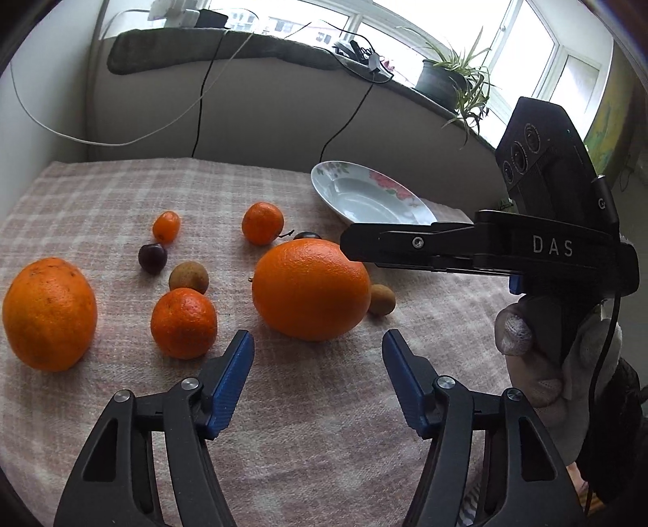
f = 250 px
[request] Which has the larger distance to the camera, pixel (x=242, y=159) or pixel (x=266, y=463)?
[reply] pixel (x=242, y=159)
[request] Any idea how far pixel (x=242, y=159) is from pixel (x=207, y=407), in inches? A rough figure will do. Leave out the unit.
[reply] 18
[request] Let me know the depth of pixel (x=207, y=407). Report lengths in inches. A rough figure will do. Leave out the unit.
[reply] 3
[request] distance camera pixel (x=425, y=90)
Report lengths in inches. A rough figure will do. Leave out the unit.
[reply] 19
